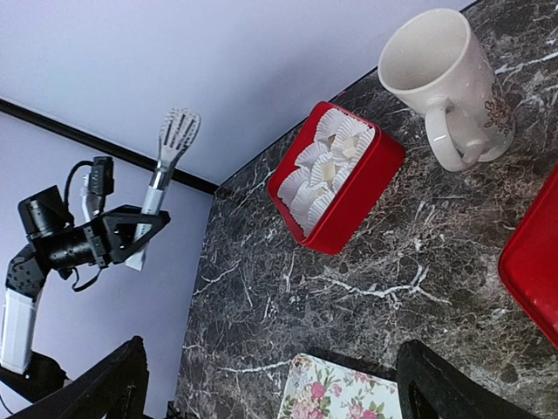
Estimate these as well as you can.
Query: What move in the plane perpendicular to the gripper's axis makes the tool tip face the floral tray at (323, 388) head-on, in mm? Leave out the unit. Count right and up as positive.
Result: 64, -257
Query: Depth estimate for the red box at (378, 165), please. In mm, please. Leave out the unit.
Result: 347
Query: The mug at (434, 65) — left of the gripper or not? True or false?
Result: False
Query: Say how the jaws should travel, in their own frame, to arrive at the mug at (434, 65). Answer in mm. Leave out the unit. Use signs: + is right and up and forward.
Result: 154, 110, 207
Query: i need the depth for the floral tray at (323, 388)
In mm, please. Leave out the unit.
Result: 328
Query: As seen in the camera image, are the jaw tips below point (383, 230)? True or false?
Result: True
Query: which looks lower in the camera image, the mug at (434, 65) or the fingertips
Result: The fingertips
